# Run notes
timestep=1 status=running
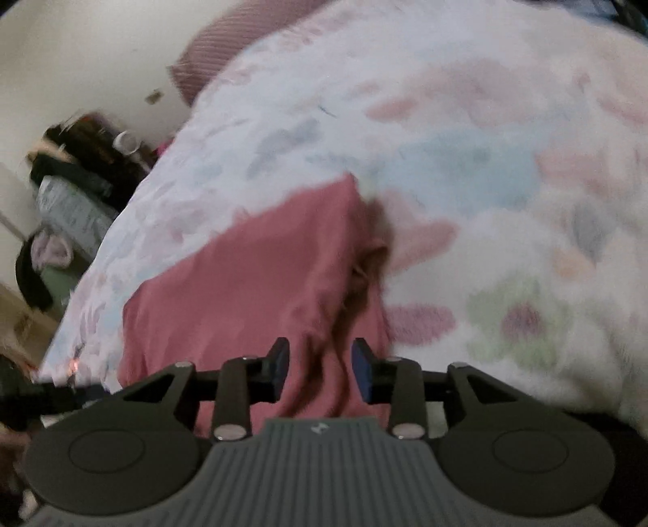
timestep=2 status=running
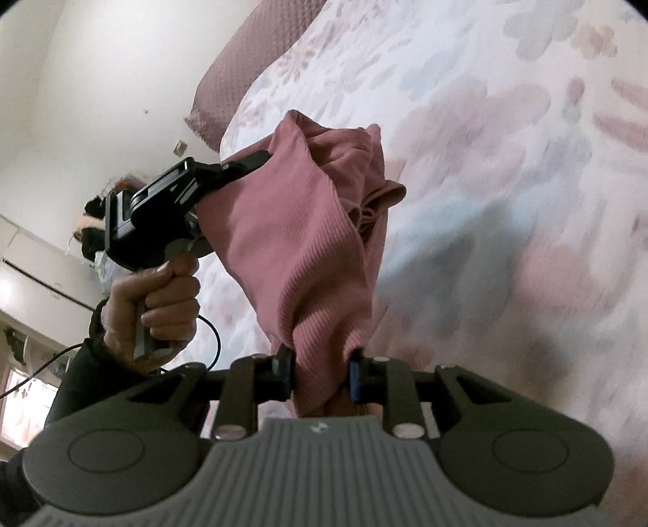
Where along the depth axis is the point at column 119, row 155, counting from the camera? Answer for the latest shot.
~259.3 cm.
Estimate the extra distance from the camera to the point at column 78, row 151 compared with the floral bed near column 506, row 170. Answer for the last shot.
~211.0 cm.
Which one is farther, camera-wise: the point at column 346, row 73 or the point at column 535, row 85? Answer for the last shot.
The point at column 346, row 73.
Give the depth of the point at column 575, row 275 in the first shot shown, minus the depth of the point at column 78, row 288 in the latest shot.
-210.2 cm.
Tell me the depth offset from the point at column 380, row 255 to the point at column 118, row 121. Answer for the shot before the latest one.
~209.4 cm.
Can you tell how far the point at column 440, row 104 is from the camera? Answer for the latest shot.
~36.3 cm.
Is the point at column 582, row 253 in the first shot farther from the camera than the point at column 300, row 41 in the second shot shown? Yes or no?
No.
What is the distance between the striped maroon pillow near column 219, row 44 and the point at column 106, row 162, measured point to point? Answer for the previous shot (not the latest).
~141.1 cm.
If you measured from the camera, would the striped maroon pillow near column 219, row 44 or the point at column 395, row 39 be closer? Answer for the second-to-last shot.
The point at column 395, row 39.
